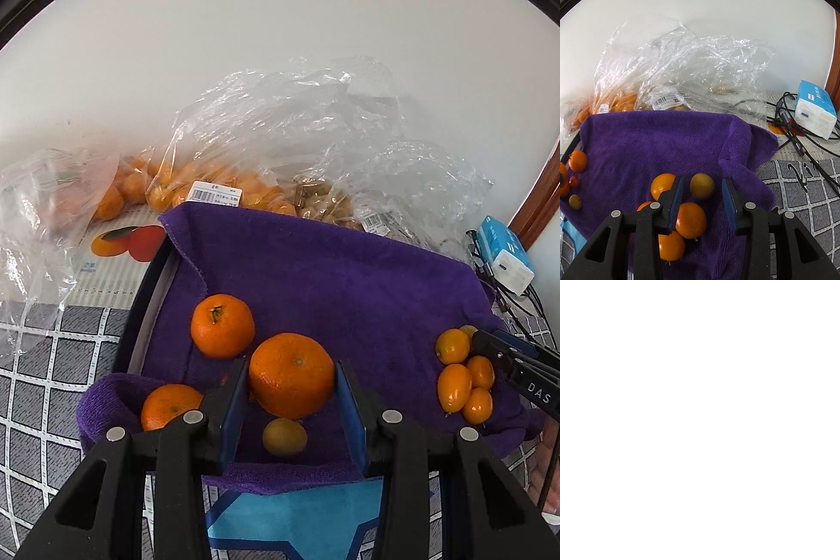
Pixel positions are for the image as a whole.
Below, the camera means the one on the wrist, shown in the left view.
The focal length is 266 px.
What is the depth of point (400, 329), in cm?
22.5
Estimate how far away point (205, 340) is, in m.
0.152
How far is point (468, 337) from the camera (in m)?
0.206
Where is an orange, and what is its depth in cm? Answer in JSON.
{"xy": [291, 374], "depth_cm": 10.4}
